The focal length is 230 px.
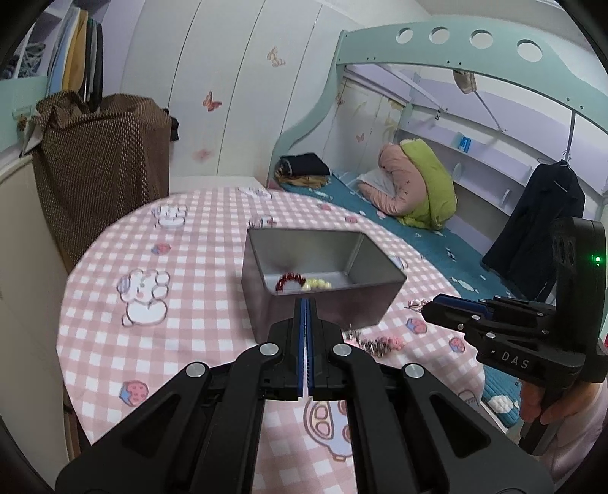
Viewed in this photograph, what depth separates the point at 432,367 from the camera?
20.2 cm

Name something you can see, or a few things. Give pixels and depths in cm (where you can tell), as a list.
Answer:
- pale bead bracelet [317, 283]
- red bead bracelet [286, 278]
- grey metal tin [380, 262]: 25.5 cm

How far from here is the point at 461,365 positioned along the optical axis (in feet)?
0.671

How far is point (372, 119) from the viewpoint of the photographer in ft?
5.689

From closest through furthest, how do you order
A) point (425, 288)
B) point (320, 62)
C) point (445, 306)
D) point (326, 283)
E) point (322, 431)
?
point (322, 431), point (445, 306), point (326, 283), point (425, 288), point (320, 62)

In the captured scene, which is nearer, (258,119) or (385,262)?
(385,262)

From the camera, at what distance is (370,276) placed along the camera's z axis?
0.269 metres

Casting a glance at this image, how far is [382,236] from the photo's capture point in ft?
1.489

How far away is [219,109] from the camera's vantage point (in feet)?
4.002

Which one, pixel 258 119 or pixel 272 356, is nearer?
pixel 272 356

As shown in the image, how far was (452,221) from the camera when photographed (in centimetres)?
159.7

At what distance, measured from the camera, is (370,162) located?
1985mm

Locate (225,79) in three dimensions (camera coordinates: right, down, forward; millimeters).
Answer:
(-488, -1016, 1112)

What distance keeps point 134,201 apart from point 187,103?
871 mm

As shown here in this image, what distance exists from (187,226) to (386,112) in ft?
6.680

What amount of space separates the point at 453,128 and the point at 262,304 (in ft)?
6.797

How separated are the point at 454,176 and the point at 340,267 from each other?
166.7cm

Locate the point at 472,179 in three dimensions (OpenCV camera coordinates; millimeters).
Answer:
(1263, -490, 1373)
